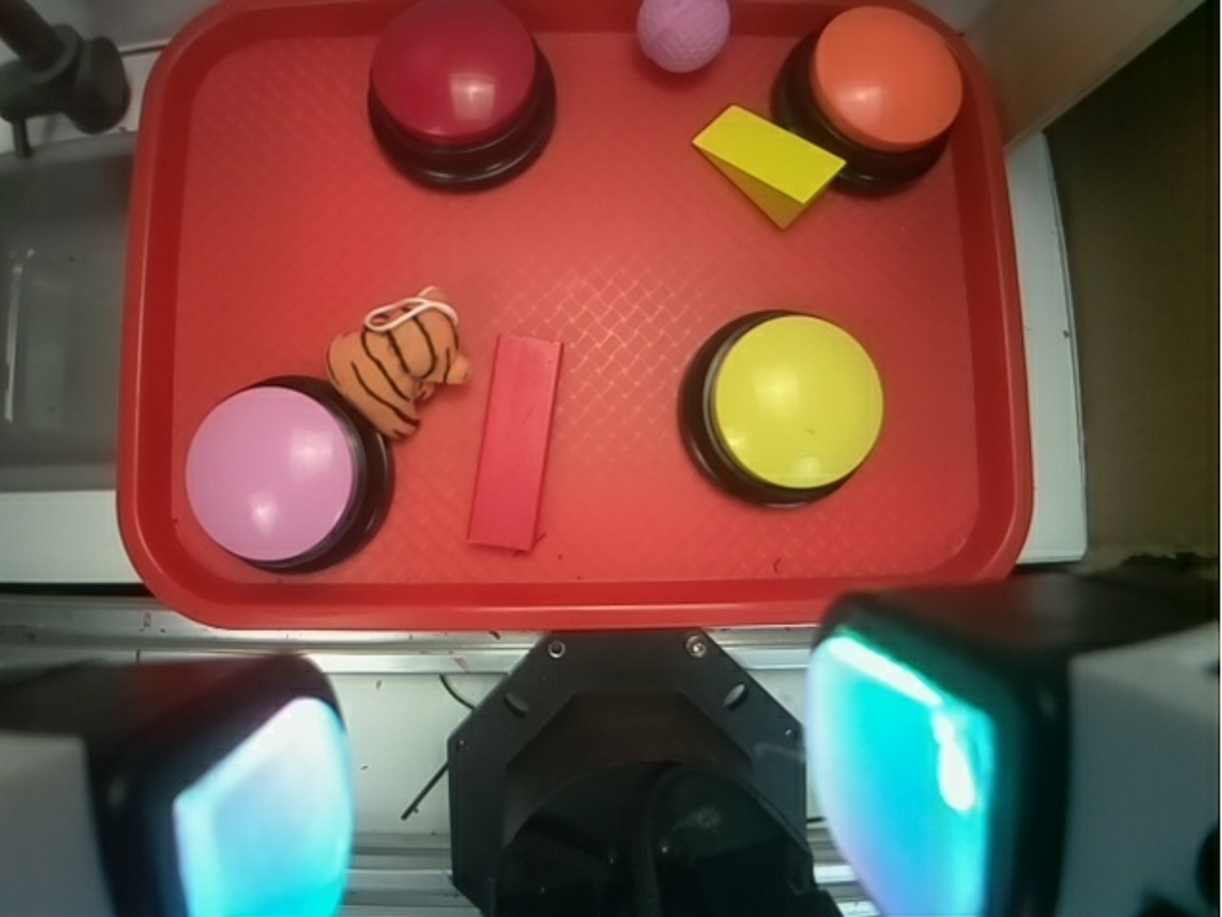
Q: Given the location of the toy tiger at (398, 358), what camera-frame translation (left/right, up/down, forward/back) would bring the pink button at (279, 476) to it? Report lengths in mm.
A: 46 right, 51 up, 15 forward
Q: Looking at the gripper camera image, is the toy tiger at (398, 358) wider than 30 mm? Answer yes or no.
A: yes
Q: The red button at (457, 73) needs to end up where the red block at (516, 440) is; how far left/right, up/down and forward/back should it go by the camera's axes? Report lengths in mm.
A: 26 right, 162 down, 14 forward
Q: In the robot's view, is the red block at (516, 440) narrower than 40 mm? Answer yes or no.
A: yes
